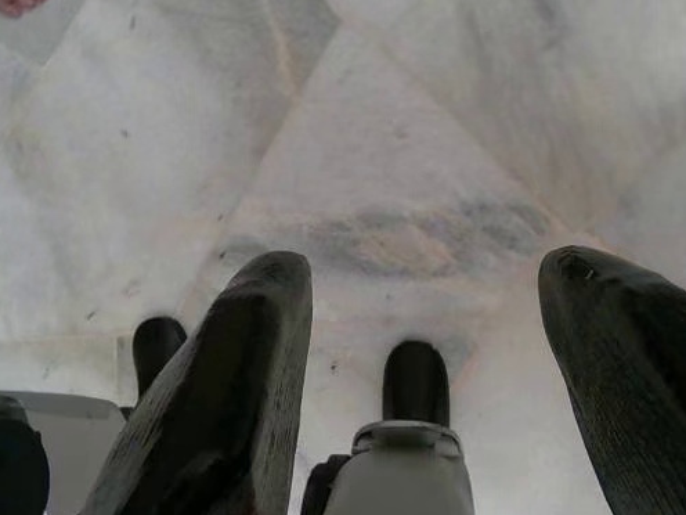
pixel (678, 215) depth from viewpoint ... 628 millimeters
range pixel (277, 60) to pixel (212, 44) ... 88 millimeters
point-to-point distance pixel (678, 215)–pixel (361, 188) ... 364 millimeters
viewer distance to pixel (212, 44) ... 693 millimeters
